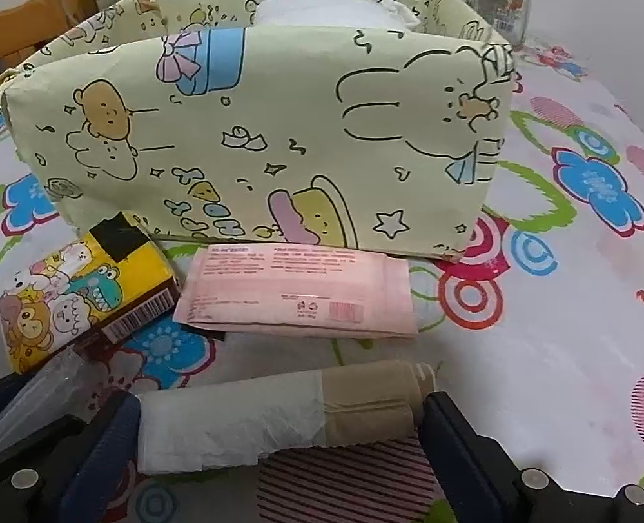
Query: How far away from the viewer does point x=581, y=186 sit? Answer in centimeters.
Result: 21.5 centimeters
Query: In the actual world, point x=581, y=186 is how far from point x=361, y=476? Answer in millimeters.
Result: 221 millimeters
